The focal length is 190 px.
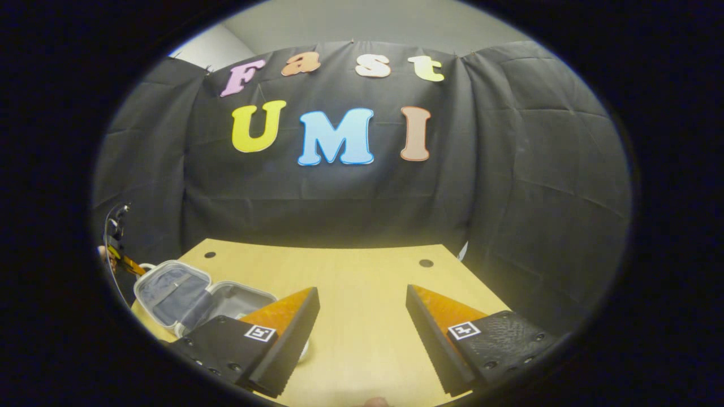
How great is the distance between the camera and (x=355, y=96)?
71.7 centimetres

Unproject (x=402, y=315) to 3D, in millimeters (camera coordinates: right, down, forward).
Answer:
(97, 291, 353)

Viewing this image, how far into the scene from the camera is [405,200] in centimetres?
82.5

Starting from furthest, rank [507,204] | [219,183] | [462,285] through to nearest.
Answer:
[219,183]
[507,204]
[462,285]

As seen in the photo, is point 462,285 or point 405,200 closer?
point 462,285

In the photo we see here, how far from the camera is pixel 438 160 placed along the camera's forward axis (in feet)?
2.622

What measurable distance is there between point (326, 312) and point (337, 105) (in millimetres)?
918

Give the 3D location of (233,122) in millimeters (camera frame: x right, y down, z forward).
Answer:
(-703, -535, 677)

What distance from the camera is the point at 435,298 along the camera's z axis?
0.112 meters

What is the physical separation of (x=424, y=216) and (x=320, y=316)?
0.693 metres

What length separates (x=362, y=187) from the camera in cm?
80.2

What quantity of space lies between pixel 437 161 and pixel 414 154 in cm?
13.0

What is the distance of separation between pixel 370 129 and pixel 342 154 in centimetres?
19.0

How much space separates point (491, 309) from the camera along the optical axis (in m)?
0.312

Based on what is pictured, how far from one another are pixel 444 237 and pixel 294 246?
0.774m

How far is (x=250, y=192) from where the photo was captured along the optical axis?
2.495ft

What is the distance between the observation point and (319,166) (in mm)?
771

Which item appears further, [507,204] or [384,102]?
[384,102]

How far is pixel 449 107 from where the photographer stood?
2.383ft

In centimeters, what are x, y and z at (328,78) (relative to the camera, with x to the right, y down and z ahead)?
(-17.5, -76.5, 68.4)

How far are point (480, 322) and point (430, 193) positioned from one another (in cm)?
82.6

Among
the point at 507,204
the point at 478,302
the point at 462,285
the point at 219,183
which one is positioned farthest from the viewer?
the point at 219,183
